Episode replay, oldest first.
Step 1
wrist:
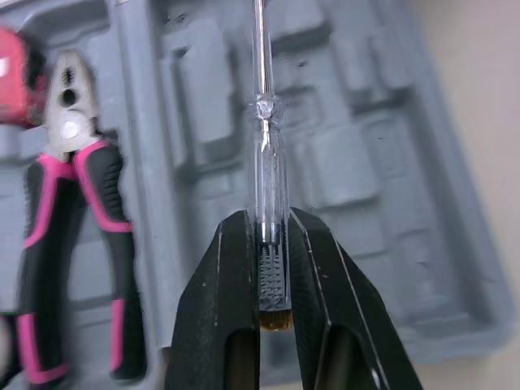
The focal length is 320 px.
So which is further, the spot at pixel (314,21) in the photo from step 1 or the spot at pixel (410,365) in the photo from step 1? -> The spot at pixel (314,21) in the photo from step 1
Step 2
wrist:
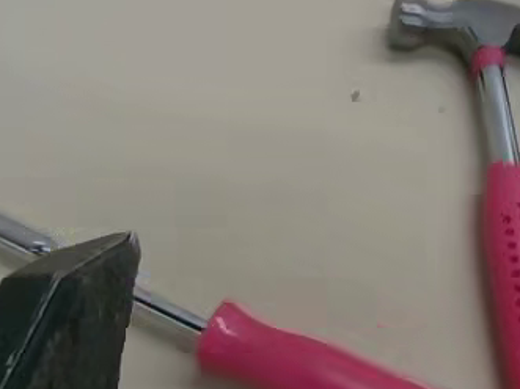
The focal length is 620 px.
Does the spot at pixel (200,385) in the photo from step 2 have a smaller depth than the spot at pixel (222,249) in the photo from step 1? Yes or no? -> No
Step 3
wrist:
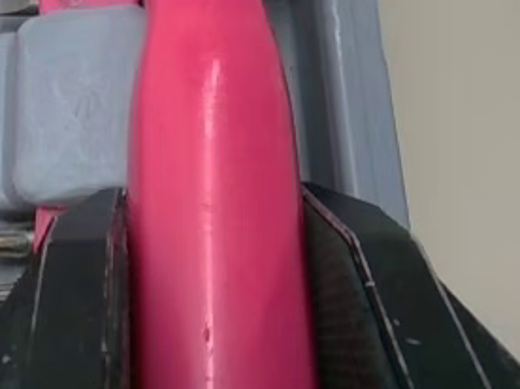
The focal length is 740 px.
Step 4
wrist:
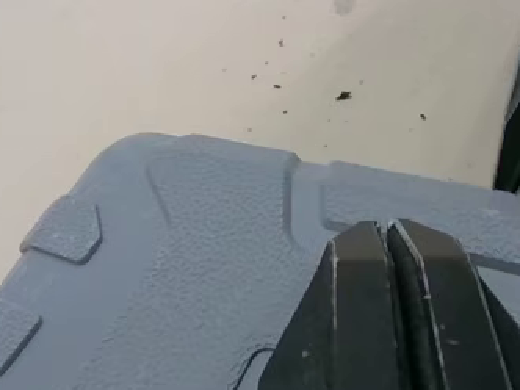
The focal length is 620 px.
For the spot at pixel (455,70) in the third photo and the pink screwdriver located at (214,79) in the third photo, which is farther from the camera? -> The spot at pixel (455,70) in the third photo
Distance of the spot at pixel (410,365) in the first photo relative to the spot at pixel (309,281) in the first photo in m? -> ~0.023 metres
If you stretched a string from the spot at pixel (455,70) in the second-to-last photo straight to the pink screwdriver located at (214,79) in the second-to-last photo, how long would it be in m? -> ~0.048 metres
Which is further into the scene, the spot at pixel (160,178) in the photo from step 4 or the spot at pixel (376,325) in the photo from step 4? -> The spot at pixel (160,178) in the photo from step 4
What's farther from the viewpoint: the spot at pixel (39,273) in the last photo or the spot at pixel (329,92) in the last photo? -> The spot at pixel (329,92) in the last photo
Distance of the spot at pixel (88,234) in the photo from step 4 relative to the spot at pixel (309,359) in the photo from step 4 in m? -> ~0.077 metres
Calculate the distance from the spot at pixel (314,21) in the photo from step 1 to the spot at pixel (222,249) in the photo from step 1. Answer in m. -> ~0.118 metres
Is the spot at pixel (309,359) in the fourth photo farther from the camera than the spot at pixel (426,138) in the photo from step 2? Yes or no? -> No
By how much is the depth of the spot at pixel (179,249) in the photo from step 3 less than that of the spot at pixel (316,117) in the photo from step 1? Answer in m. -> 0.056 metres
